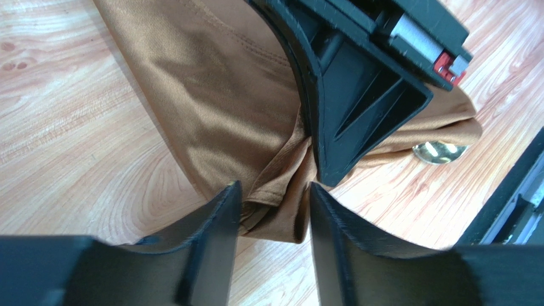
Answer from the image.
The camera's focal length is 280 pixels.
Prompt: How distant is pixel (x=228, y=205) from pixel (x=196, y=119) in inches? Tell me briefly.
Response: Just about 2.8 in.

Prompt: Is pixel (x=228, y=205) at less than 2.8 in from the camera? Answer yes or no.
Response: No

Prompt: Estimate depth: pixel (x=71, y=225). [inches] Tell me briefly.
Response: Roughly 5.5 in.

